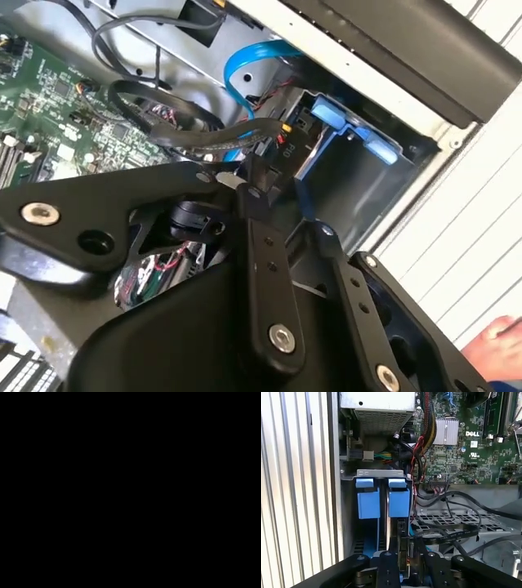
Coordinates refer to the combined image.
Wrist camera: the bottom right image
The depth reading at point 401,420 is 0.18 m.
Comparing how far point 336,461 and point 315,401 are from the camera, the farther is point 315,401.
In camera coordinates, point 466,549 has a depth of 0.25 m.
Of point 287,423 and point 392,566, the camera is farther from point 287,423.
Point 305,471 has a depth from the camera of 0.30 m.
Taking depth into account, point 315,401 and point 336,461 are 0.21 m apart.
